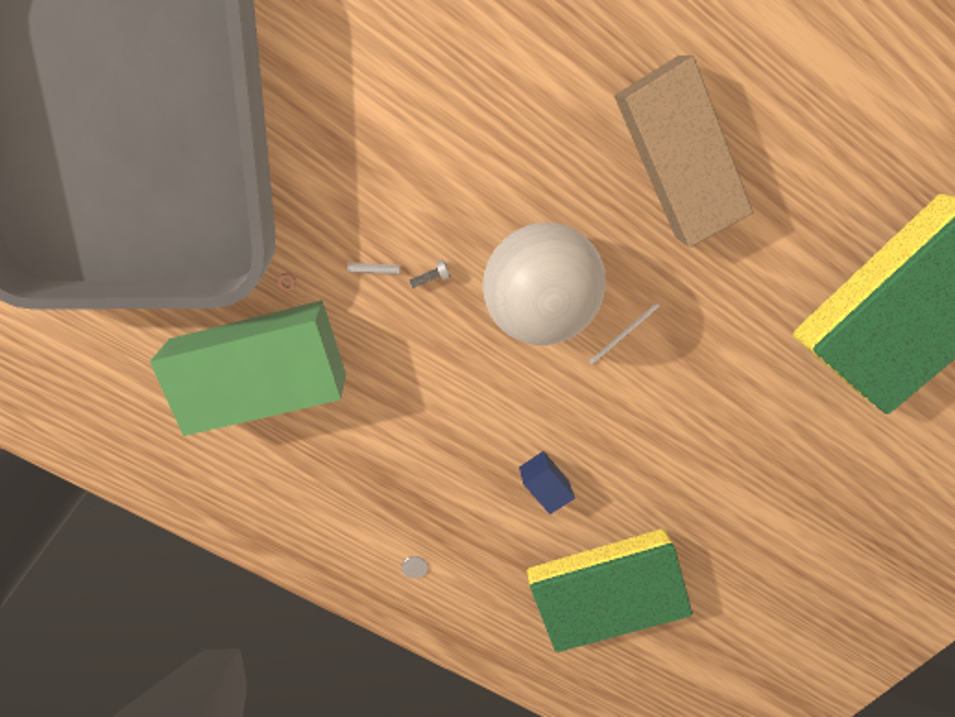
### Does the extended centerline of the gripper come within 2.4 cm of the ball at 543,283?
no

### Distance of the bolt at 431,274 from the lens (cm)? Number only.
43.1

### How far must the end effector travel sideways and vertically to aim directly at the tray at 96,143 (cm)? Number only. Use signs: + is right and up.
(-20.5, +4.3)

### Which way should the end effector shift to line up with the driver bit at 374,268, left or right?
left

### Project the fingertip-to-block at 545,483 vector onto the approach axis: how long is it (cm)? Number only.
33.8

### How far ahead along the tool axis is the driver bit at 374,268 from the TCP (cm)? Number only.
35.3

